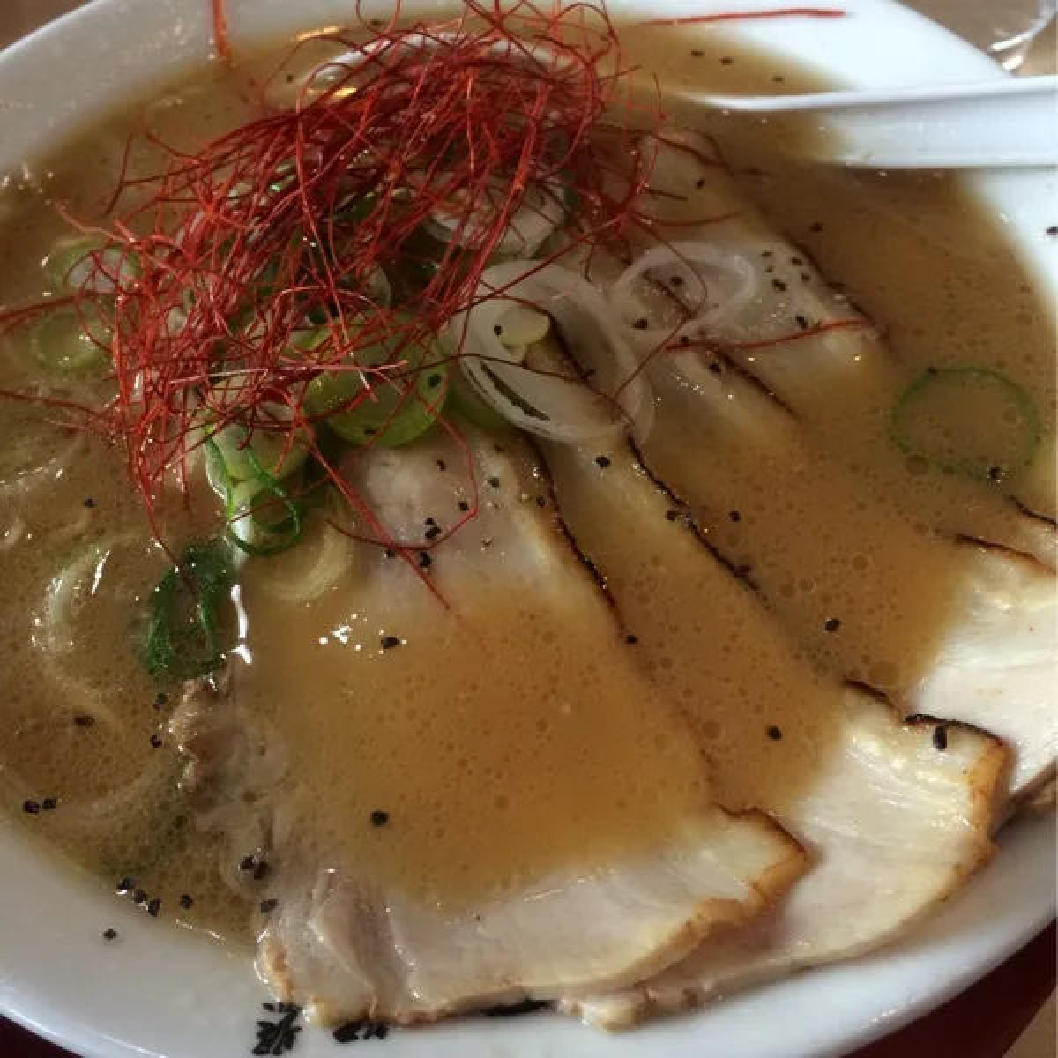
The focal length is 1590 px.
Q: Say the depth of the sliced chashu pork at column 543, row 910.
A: 0.219 metres.
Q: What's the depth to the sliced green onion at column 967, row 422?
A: 0.261 metres.
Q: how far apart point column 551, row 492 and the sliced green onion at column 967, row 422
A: 0.070 metres.
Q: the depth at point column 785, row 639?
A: 0.239 metres.
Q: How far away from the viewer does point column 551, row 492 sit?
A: 0.250 metres.
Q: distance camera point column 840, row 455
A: 0.258 metres.
